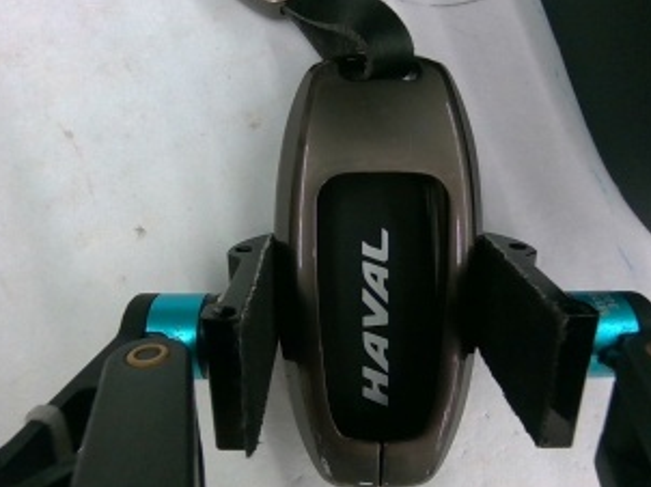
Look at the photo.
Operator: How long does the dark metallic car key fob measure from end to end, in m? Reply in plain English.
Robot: I'd put the dark metallic car key fob at 0.082 m.
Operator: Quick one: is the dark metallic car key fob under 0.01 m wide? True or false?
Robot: false
